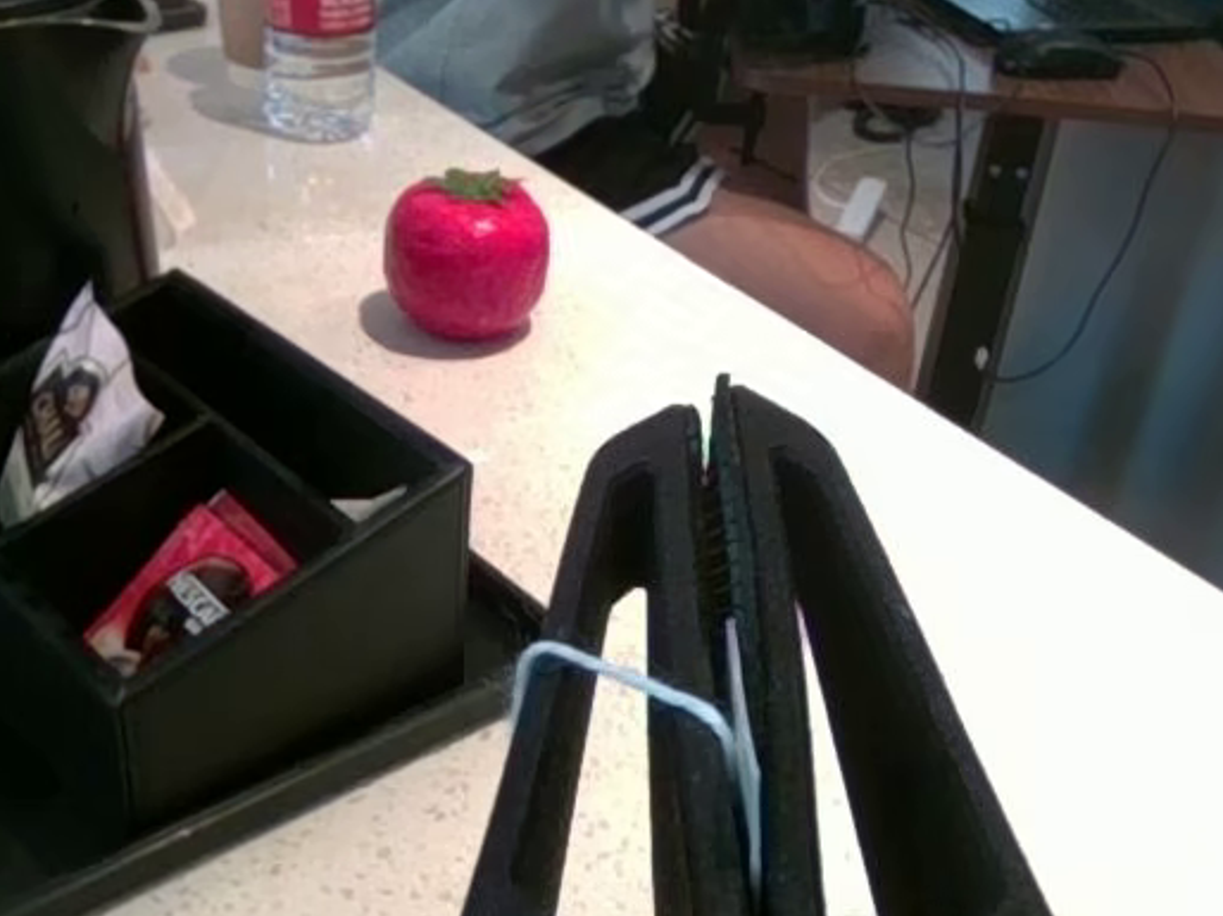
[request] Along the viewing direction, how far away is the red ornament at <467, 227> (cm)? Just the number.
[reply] 67.7
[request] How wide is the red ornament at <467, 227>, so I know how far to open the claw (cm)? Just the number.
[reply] 7.2
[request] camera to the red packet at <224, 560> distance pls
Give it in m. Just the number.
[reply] 0.462
